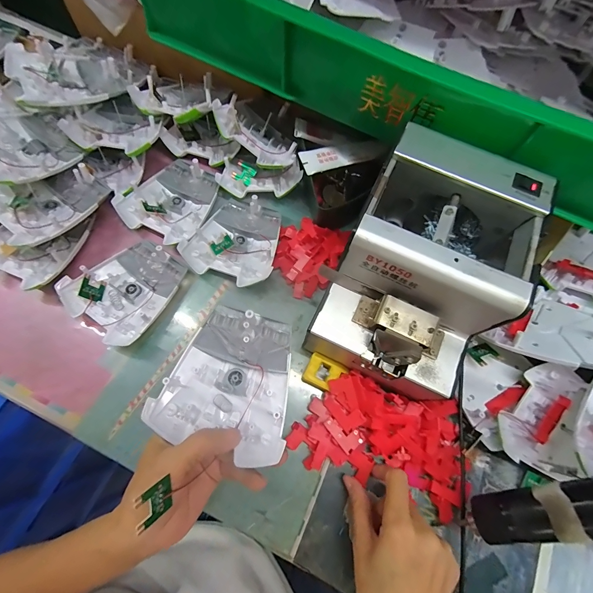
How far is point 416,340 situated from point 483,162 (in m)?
0.145

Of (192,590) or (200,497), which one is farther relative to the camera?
(192,590)

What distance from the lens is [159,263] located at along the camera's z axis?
338 mm

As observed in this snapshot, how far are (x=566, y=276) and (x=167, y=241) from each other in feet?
1.460

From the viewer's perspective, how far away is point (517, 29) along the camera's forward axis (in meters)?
0.274

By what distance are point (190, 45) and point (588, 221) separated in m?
0.442

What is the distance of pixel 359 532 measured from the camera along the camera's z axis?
246 mm

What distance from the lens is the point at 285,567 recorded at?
0.359 meters

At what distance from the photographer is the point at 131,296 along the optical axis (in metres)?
0.325

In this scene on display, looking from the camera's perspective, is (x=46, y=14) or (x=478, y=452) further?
(x=46, y=14)

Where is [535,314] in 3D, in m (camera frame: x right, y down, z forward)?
(0.242, 0.018, 0.310)

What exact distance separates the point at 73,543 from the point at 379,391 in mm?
269

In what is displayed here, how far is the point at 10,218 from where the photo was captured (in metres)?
0.309

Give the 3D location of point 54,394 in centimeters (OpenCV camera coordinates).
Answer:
(-23.5, 9.6, 29.9)

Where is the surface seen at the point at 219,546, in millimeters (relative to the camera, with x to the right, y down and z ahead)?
(-83, 272, 333)

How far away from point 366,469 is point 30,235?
39.4 cm

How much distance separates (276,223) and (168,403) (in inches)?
8.88

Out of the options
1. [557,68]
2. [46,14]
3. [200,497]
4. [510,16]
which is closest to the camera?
[200,497]

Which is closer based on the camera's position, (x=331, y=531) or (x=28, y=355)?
(x=331, y=531)

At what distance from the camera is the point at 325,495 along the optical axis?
28.4 cm

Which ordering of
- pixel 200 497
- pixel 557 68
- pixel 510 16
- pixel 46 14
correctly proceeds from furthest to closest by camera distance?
pixel 46 14 → pixel 557 68 → pixel 510 16 → pixel 200 497

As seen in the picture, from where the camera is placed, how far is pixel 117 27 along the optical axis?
366 mm

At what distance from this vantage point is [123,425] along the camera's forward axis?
0.960ft
